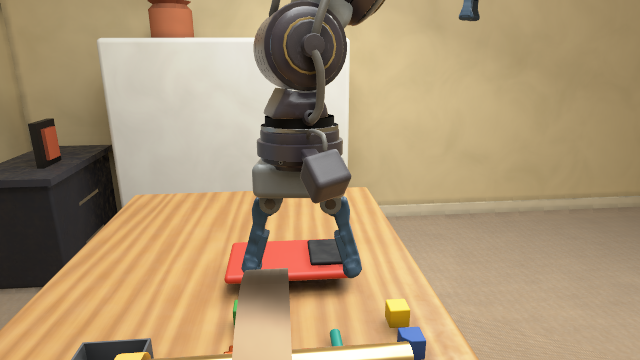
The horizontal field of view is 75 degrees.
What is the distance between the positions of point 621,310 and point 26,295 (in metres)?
3.221

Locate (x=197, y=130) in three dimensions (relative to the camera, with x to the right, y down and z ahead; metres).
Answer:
(-0.758, -0.306, 2.586)

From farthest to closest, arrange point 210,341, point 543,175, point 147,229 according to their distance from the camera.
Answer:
point 543,175
point 147,229
point 210,341

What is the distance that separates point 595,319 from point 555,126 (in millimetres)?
1781

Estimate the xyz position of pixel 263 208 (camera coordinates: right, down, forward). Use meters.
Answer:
(-0.047, 0.024, 0.346)

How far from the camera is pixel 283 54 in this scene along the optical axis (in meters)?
0.291

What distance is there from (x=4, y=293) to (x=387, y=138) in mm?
2667

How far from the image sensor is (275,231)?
124.8 centimetres

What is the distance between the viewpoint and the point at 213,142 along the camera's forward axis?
2.617 metres

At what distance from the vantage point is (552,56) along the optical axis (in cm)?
321.0

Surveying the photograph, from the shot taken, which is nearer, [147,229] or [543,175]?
[147,229]

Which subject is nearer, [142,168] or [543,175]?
[142,168]

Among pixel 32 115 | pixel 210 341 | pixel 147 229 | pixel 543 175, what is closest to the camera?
pixel 210 341

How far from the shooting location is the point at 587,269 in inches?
101.98

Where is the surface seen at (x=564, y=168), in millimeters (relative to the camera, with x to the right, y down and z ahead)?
(2046, -96, 3497)

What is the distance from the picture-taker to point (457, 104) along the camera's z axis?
10.660ft

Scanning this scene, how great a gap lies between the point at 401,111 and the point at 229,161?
1.392 meters

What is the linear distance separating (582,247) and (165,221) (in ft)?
9.172

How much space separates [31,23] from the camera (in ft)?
9.209

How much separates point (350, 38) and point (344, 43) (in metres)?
2.882

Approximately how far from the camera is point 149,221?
132.6 centimetres

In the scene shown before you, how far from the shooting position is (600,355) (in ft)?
6.101

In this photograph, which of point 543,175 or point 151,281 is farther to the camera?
point 543,175
